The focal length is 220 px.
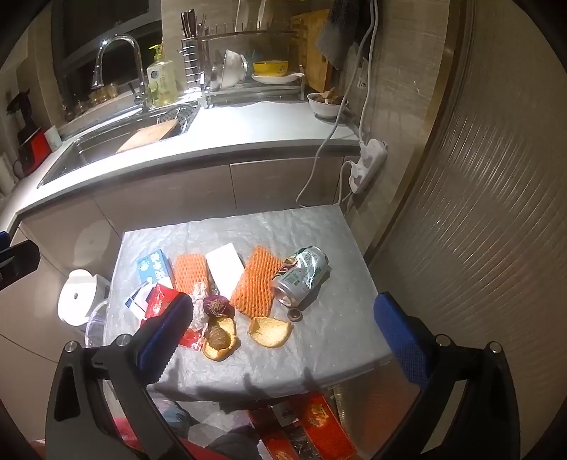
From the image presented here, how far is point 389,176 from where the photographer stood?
44.1cm

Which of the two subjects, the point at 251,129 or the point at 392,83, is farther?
the point at 251,129

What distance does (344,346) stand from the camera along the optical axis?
0.34 metres

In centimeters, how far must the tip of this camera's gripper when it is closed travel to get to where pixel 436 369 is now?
9.5

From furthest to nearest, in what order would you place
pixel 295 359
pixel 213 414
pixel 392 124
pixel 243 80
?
1. pixel 213 414
2. pixel 243 80
3. pixel 392 124
4. pixel 295 359

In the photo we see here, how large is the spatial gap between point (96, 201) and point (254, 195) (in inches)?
19.89

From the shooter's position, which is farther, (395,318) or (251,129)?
(251,129)

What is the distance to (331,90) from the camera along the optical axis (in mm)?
549

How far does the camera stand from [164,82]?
643mm

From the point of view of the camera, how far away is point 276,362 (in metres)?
0.32

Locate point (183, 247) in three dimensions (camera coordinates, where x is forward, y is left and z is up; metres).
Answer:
(0.465, 0.228, -0.034)

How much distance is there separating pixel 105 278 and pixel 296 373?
96.3cm

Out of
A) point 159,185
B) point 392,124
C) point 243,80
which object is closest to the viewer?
point 392,124

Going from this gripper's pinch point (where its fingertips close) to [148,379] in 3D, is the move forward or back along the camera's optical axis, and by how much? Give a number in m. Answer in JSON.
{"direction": "back", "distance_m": 0.073}

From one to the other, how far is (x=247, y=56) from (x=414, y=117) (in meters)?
0.66

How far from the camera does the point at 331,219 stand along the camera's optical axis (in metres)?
0.53

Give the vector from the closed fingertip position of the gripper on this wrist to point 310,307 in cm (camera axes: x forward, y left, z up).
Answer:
(26.1, -5.1, -10.4)

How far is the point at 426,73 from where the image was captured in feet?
0.77

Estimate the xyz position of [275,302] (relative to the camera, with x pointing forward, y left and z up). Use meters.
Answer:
(0.394, 0.015, -0.131)

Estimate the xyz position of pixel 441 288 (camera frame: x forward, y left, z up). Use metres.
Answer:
(0.279, -0.257, -0.091)

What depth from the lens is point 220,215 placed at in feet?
2.08

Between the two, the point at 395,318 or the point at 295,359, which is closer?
the point at 395,318

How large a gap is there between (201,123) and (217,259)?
1.377 ft

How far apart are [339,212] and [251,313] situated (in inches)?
13.22

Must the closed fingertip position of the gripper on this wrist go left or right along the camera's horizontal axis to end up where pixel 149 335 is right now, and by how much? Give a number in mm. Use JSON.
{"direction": "left", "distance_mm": 55}

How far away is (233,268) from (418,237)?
1.121 ft

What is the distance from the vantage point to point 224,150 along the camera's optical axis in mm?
471
